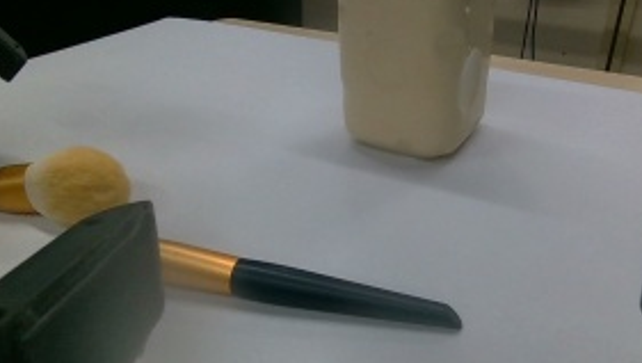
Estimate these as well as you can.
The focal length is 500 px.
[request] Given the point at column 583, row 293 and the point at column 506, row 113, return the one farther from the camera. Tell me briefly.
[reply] Looks like the point at column 506, row 113.
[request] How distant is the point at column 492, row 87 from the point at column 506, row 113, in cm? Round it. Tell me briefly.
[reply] Around 5 centimetres.
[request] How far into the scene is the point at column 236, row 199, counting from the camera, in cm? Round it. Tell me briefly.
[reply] The point at column 236, row 199 sits about 29 centimetres away.
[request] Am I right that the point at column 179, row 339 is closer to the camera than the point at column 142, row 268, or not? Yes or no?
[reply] No.
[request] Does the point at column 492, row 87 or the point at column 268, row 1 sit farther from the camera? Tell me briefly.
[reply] The point at column 268, row 1 sits farther back.
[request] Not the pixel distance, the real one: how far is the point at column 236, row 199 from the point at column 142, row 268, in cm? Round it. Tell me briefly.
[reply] Straight line: 21 centimetres.
